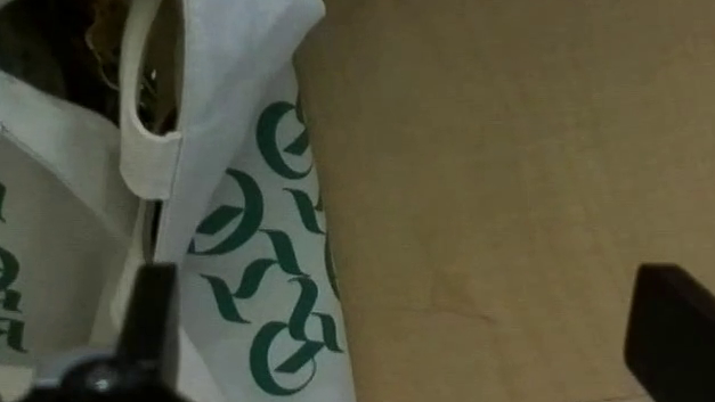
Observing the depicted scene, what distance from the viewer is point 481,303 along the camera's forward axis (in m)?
0.413

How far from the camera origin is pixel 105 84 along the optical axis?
39.0 cm

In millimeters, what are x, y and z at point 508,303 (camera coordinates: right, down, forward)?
(70, 49, 411)

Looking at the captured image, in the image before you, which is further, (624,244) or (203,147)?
(624,244)

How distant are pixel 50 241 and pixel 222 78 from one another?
14.4 cm

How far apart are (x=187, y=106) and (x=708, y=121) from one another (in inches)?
9.16

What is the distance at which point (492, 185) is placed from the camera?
1.291ft

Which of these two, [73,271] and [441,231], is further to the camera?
[441,231]

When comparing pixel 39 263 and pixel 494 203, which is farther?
pixel 494 203

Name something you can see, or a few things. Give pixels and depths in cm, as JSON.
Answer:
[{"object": "wooden table", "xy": [534, 107], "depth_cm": 38.0}, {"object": "cream canvas tote bag", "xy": [66, 232], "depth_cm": 35.1}]

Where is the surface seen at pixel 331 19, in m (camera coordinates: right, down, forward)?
(-0.013, -0.082, 0.379)

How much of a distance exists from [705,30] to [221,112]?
8.31 inches

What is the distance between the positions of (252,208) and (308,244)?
0.034m

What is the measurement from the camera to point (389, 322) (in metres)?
0.423

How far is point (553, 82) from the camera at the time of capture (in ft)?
1.231

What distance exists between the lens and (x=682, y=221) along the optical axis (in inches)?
15.19

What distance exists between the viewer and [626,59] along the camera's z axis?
36.8 centimetres

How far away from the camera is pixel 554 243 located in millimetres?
398
